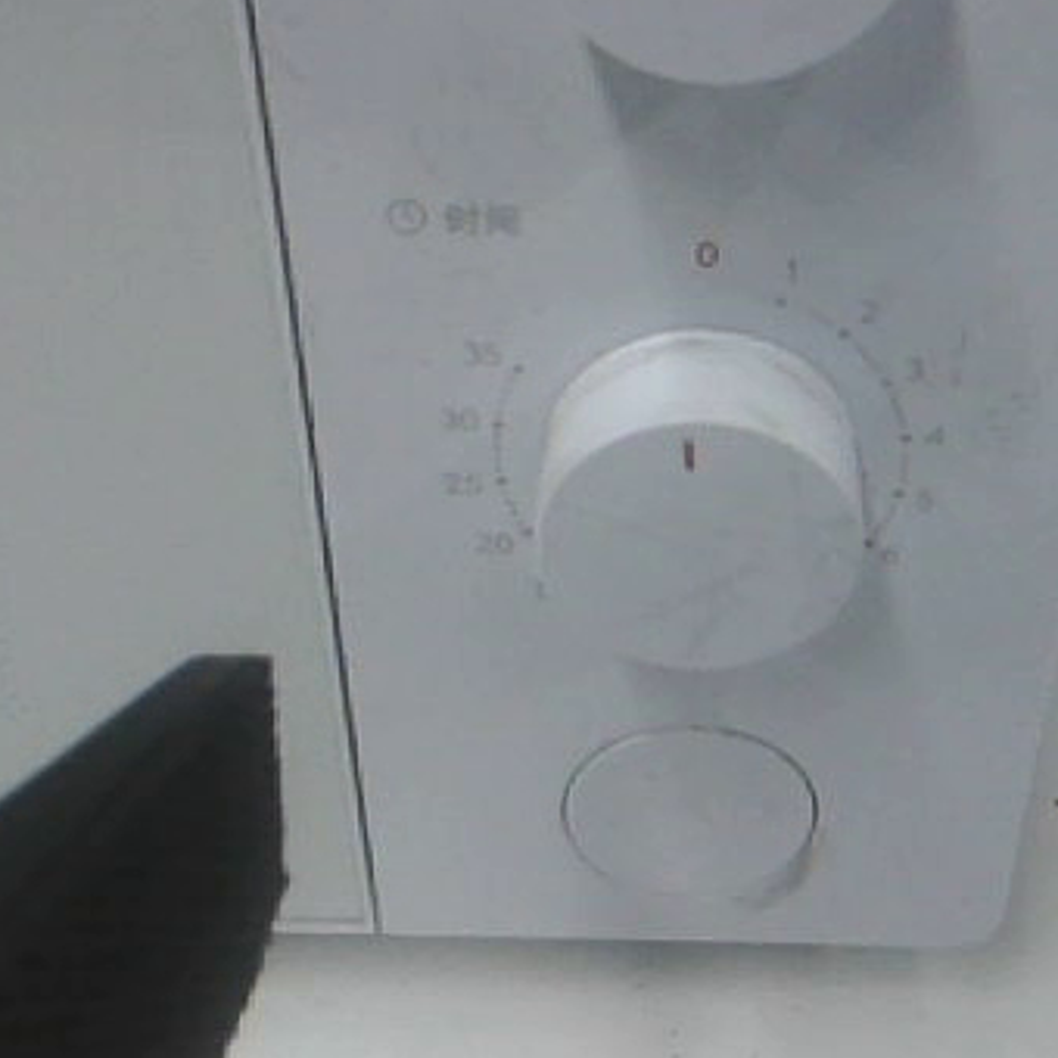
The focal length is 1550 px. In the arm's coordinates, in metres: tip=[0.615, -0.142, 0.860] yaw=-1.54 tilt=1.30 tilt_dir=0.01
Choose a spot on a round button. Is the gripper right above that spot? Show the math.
Round button: at (686, 810)
Going straight down, the gripper lands: below the image
Offset right in the image ≈ 0.005 m
Offset up in the image ≈ 0.063 m
Image right, in the arm's axes = (cos(yaw), sin(yaw)) = (cos(-1.54), sin(-1.54)) = (0.031, -1.000)
Image up, in the arm's axes = (-sin(yaw), cos(yaw)) = (1.000, 0.031)
Move = offset right · image right + offset up · image up = 0.005 · (0.031, -1.000) + 0.063 · (1.000, 0.031) = (0.063, -0.003) m
Target = tip + move = (0.615, -0.142) + (0.063, -0.003) = (0.678, -0.145) m
Length of the move = √(0.063² + (-0.003)²) = 0.063 m
Lined up (within 0.02 m)? 0.063 ≥ 0.02, so no
